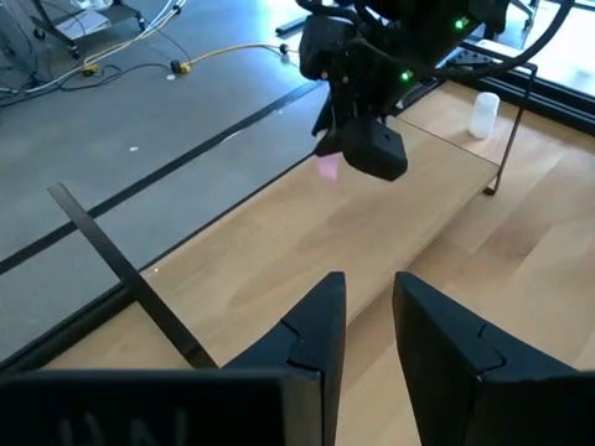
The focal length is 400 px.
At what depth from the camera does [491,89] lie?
66.3 cm

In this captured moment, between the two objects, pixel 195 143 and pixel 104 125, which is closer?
pixel 195 143

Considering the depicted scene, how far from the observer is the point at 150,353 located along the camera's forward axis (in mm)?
427

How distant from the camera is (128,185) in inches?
79.01

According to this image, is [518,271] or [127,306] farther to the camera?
[127,306]

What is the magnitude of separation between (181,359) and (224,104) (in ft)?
7.208

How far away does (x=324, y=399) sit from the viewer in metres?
0.066

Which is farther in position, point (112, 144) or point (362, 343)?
point (112, 144)

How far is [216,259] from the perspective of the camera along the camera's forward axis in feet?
1.440

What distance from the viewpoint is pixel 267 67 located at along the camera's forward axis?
2686 millimetres

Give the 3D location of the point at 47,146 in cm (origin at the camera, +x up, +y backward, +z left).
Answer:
(41.7, -230.5, 136.2)

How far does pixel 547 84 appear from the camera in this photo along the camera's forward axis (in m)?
0.641

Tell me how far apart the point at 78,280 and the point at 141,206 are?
42.4 centimetres

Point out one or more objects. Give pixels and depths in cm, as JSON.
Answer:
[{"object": "small pink medicine bottle", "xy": [327, 167], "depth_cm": 50.1}]

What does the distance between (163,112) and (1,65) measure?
57.04 inches

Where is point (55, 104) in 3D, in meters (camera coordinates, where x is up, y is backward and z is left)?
(0.735, -2.611, 1.498)

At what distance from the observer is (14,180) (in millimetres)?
2132

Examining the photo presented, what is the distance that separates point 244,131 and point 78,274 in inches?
41.93
